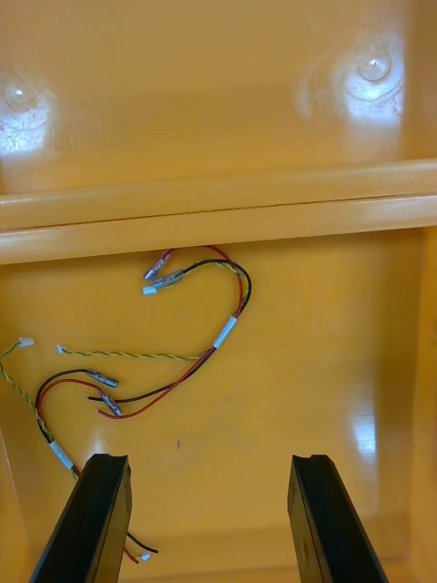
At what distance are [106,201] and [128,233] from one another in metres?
0.017

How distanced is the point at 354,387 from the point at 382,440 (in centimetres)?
5.1

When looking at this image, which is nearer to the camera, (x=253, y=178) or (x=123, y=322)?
(x=253, y=178)

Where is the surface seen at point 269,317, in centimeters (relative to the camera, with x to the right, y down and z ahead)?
(3.9, 1.8, 24.1)

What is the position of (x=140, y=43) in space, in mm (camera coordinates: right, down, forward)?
(-40, -140, 201)

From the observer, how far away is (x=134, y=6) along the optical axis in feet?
0.647

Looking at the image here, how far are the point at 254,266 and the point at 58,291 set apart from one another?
128 mm

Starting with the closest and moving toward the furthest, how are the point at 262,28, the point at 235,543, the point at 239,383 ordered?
the point at 262,28 < the point at 239,383 < the point at 235,543

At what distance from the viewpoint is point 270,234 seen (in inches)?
6.47

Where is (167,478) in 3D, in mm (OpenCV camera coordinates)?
(-32, 140, 268)

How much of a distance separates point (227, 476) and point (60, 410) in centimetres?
13.2

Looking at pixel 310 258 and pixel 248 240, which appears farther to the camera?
pixel 310 258

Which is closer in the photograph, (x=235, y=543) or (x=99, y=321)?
(x=99, y=321)

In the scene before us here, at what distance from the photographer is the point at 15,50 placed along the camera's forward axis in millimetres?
201

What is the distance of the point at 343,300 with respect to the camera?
23.9 centimetres

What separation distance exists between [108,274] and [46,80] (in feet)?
0.385

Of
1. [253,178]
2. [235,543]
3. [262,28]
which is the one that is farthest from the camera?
[235,543]

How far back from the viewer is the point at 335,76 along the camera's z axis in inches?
8.20

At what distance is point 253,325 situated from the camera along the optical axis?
0.793 ft

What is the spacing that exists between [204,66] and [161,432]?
240mm

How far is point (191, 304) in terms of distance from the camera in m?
0.237

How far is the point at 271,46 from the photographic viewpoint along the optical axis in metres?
0.204

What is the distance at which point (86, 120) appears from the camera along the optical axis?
8.26 inches
